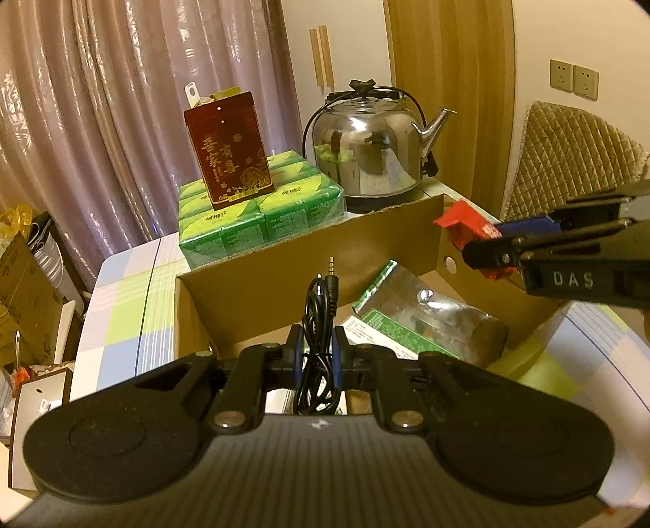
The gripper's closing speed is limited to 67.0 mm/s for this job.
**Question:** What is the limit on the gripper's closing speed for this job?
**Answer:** The gripper's closing speed is limited to 67.0 mm/s.

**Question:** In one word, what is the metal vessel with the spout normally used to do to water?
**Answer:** Boil

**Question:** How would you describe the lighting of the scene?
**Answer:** Adequate, warm indoor lighting

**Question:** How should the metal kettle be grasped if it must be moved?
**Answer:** By its top handle, kept upright

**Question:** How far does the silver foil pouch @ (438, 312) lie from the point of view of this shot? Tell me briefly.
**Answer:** The range from the camera to the silver foil pouch @ (438, 312) is 30.0 centimeters.

